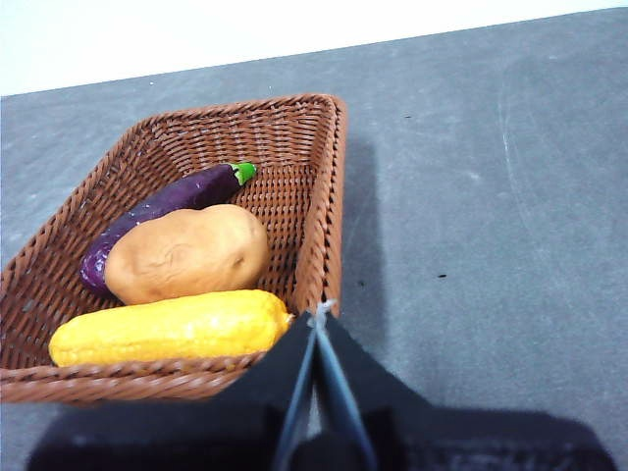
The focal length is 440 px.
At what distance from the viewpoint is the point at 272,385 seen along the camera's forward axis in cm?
8.4

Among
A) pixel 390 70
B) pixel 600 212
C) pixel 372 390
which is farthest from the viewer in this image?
pixel 390 70

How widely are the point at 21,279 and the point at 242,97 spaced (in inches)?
15.88

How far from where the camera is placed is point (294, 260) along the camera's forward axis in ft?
1.012

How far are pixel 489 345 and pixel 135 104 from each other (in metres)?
0.580

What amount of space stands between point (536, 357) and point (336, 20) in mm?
592

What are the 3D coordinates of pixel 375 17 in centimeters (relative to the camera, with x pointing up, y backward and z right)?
(32.6, -66.7, 8.0)

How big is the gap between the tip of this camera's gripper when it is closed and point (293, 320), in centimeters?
10.0

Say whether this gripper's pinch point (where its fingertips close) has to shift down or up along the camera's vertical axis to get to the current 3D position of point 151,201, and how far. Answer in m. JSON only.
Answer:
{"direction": "up", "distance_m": 0.049}

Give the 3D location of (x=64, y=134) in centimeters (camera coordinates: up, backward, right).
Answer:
(13.0, -58.2, -33.7)

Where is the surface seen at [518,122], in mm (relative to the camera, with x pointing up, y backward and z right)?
(107, -426, 188)

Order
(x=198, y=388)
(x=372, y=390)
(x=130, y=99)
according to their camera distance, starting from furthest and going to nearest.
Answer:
(x=130, y=99) → (x=198, y=388) → (x=372, y=390)

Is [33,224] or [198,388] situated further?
[33,224]

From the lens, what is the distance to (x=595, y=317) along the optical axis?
247 mm

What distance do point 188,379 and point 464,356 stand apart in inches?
5.73

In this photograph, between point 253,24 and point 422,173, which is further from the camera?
point 253,24

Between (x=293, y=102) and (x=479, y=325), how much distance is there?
0.243m

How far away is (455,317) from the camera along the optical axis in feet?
0.859

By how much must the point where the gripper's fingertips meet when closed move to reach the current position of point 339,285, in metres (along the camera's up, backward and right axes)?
(0.001, -0.080, 0.008)

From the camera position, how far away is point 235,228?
0.252 metres

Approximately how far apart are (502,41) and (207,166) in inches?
17.39

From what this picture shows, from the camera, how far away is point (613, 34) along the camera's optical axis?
0.558 meters

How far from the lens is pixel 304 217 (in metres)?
0.346

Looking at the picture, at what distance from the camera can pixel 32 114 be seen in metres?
0.668

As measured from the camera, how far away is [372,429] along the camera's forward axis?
0.217 feet

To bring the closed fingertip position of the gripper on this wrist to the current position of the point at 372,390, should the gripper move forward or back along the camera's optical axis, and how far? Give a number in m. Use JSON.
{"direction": "back", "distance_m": 0.050}

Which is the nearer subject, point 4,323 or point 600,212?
point 4,323
